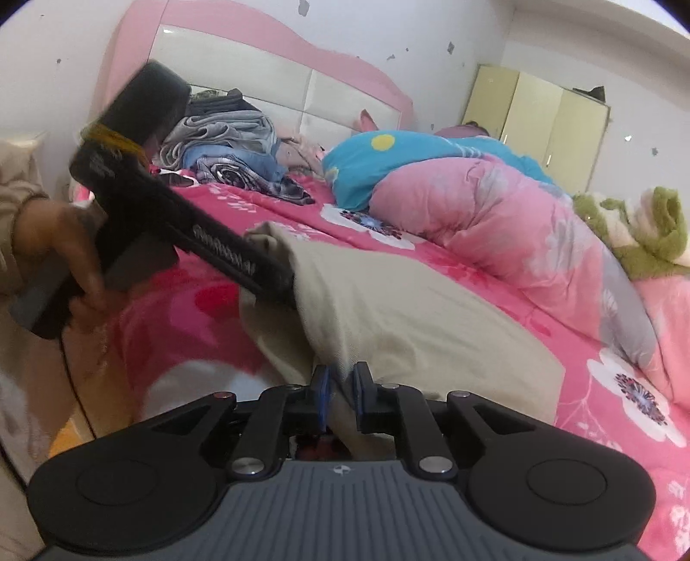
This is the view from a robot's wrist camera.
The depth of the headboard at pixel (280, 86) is 99 centimeters.
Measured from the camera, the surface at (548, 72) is 177 centimeters away.
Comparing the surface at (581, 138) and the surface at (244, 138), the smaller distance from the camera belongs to the surface at (244, 138).
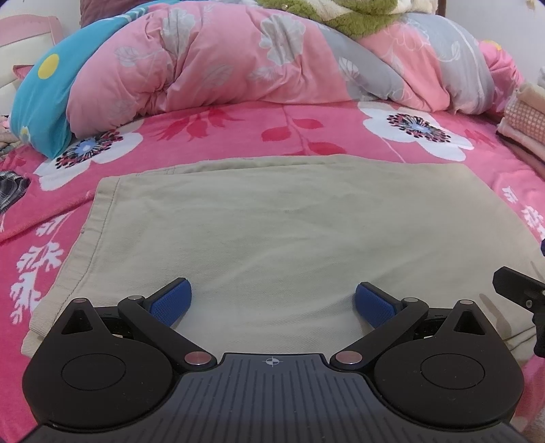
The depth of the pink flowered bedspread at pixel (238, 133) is 36 centimeters.
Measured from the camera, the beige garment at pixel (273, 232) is 18 centimeters away.
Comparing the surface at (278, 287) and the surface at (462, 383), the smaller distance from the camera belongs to the surface at (462, 383).
